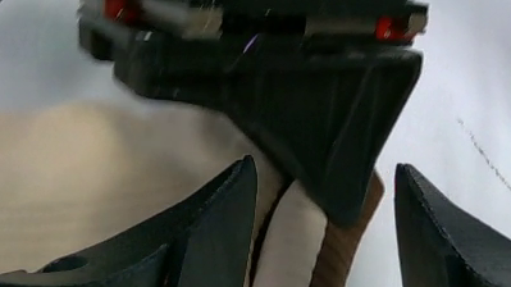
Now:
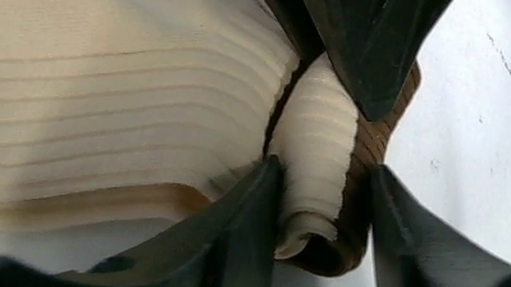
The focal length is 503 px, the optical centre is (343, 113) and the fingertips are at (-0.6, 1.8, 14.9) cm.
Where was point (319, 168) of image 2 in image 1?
[288, 265]
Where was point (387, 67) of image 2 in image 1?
[347, 184]
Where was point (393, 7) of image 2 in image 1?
[342, 143]
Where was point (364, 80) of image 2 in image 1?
[328, 197]
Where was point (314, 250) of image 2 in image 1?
out of view
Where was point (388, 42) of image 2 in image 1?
[345, 167]
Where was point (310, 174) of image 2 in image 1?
[279, 270]
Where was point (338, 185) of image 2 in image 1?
[305, 280]
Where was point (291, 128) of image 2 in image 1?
[269, 237]
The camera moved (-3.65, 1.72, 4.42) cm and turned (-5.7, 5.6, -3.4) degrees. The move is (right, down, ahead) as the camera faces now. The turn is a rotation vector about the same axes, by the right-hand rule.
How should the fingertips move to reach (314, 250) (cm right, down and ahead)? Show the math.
In image 1: out of view, so can't triangulate
Depth by eye: about 14.8 cm
Right of the camera = (x - centre x) * depth / focal length = (314 - 343) * 14.8 / 503 = -0.9 cm
Down from the camera = (y - centre y) * depth / focal length = (250 - 113) * 14.8 / 503 = 4.0 cm
From the fingertips = (right, down, depth) - fingertips = (-0.9, 4.0, 14.8) - (-0.6, 1.8, 14.9) = (-0.3, 2.2, -0.1) cm
Is that point where the fingertips would close? maybe
